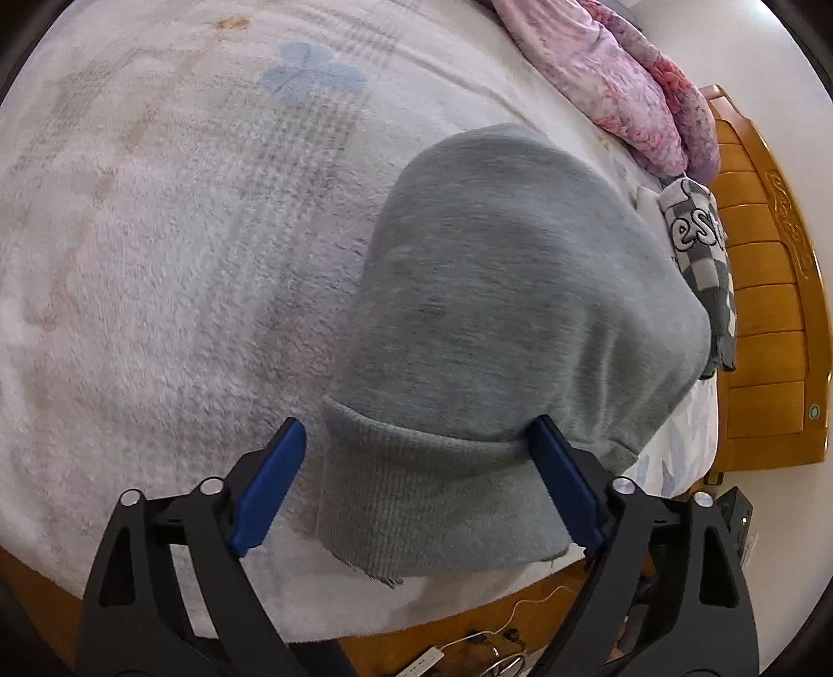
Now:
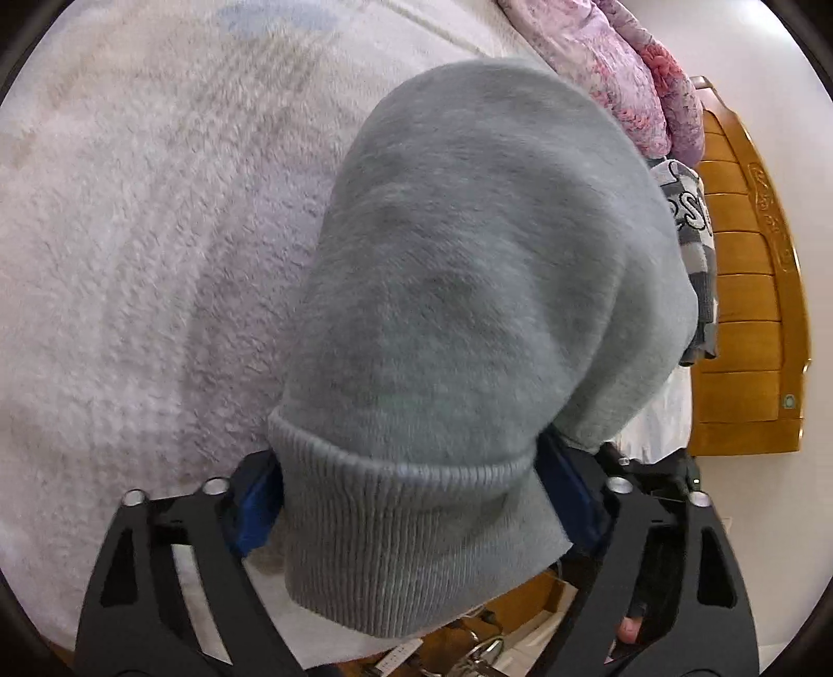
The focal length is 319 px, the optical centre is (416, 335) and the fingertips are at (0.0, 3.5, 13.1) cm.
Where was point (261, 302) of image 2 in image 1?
[321, 320]
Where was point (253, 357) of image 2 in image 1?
[314, 360]
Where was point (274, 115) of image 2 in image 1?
[323, 171]
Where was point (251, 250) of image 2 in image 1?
[313, 281]
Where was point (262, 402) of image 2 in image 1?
[320, 393]
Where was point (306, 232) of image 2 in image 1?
[354, 268]
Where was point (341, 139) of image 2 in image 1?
[379, 191]
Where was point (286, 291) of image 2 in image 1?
[340, 312]
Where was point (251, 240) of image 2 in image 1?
[313, 273]
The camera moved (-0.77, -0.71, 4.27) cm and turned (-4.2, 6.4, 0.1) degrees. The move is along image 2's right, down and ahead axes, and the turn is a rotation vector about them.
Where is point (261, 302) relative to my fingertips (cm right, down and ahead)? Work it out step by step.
Match in image 1: (321, 320)
Lens distortion: too large to triangulate
Estimated depth ~ 11.3 cm
Right of the camera ~ -6.0 cm
Down from the camera ~ -1.3 cm
Offset = (right, down, depth) - fingertips = (-6.0, -1.3, 11.3) - (0.0, 3.5, 13.1) = (-6.0, -4.8, -1.8) cm
Is that point where the fingertips would close? no
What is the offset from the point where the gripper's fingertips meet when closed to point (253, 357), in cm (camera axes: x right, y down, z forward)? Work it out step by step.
Match in image 1: (314, 360)
Lens distortion: too large to triangulate
Estimated depth ~ 11.1 cm
Right of the camera ~ -6.3 cm
Down from the camera ~ 0.8 cm
Offset = (right, down, depth) - fingertips = (-6.3, 0.8, 11.1) - (0.0, 3.5, 13.1) = (-6.3, -2.7, -2.0) cm
Is that point where the fingertips would close? no
